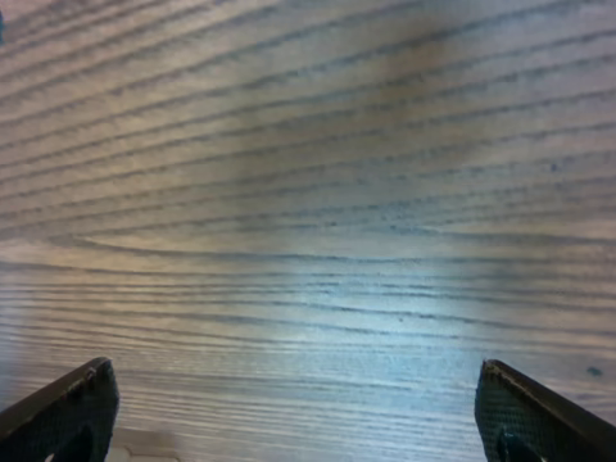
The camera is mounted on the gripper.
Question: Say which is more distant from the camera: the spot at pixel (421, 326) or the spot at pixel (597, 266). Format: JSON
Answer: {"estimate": "spot at pixel (421, 326)"}

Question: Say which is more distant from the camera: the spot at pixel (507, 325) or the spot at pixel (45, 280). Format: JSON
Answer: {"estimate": "spot at pixel (45, 280)"}

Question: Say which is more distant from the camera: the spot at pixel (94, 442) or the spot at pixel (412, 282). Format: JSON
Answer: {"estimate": "spot at pixel (412, 282)"}

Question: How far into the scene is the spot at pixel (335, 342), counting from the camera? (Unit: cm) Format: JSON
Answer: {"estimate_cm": 17.2}

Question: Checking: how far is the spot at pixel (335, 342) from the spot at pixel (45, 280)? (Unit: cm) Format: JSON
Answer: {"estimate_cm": 13.5}

